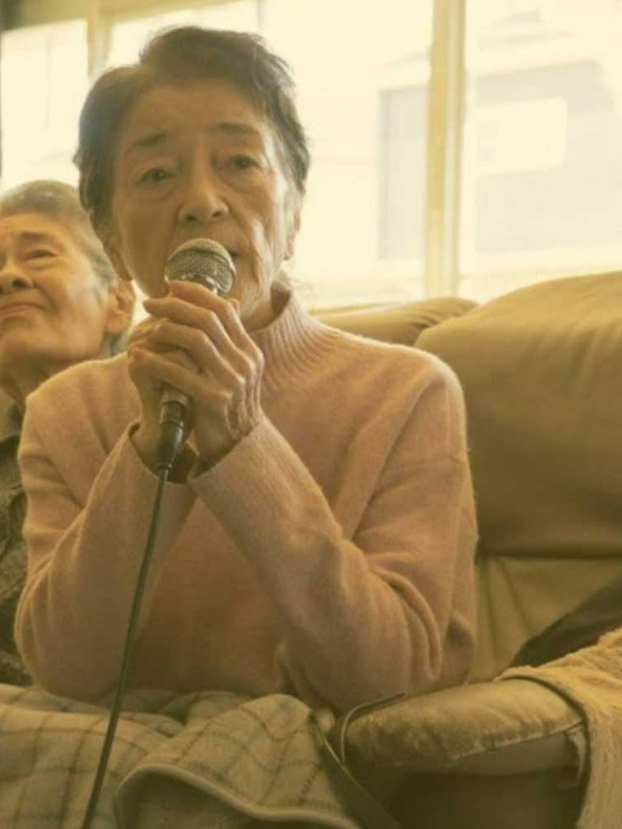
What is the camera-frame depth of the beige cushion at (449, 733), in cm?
182.7
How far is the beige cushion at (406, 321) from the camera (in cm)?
274.4
